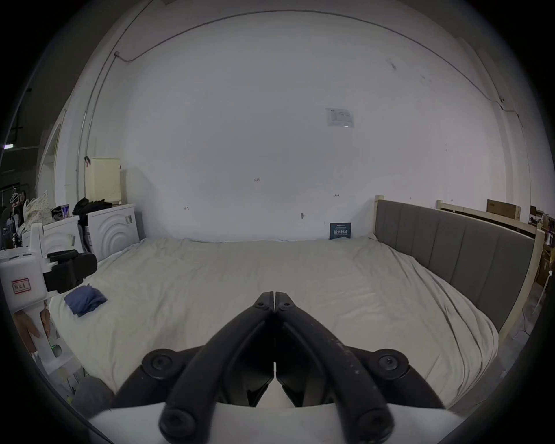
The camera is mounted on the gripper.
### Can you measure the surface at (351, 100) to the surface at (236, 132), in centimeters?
99.3 cm

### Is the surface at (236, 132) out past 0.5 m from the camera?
yes

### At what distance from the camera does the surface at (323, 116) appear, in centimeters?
108.4 cm

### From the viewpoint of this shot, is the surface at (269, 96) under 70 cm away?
no

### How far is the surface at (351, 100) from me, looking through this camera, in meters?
1.031 m

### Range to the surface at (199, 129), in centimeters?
114.0 cm

